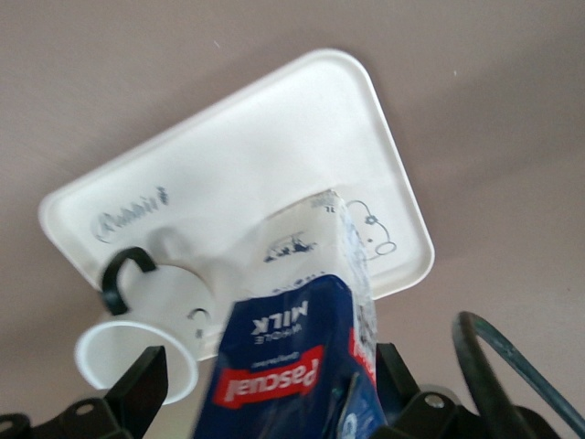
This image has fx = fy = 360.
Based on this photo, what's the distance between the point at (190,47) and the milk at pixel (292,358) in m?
0.226 m
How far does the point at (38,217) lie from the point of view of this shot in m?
0.321 m
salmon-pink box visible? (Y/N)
N
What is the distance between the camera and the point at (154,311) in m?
0.266 m
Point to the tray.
(275,137)
